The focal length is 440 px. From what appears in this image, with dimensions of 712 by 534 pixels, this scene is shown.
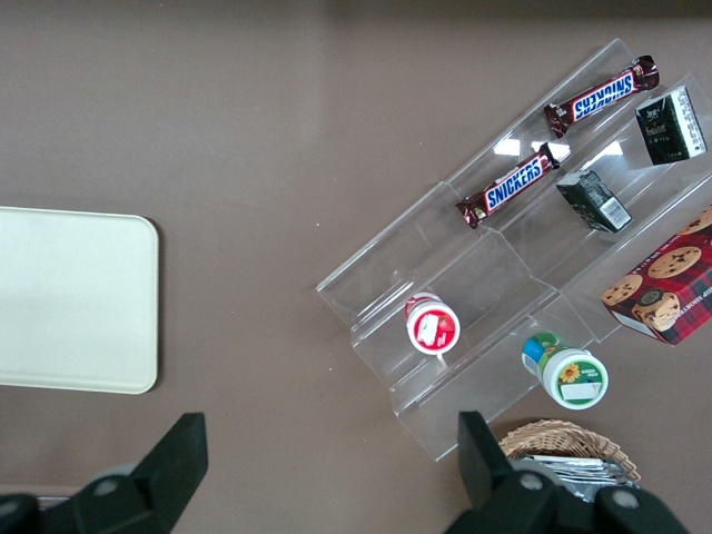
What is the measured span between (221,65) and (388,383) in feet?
1.577

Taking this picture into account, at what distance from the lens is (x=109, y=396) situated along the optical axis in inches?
25.55

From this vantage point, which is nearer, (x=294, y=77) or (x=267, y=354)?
(x=294, y=77)

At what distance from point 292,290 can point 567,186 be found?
1.226 feet

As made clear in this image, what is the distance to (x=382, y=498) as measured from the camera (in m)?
0.652

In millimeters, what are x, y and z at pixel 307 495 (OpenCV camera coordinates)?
(-82, 344, 658)

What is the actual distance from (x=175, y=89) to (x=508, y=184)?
449 millimetres

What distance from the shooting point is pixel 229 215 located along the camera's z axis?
0.608 metres

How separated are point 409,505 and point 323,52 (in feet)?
2.119

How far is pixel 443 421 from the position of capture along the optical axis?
526 mm

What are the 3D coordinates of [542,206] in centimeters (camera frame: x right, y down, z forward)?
(23.7, -7.6, 58.4)

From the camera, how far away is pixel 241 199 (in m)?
0.604

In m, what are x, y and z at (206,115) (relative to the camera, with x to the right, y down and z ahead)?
(-0.209, -0.199, 0.593)

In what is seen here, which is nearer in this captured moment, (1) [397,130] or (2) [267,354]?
(1) [397,130]

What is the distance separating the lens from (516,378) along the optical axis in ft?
1.720

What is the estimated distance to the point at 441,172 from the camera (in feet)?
1.937

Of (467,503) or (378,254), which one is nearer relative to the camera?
(378,254)

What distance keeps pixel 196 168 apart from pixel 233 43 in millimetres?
169

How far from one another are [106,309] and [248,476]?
0.318m

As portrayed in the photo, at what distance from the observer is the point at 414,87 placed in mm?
579

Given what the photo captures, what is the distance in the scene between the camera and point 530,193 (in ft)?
1.891
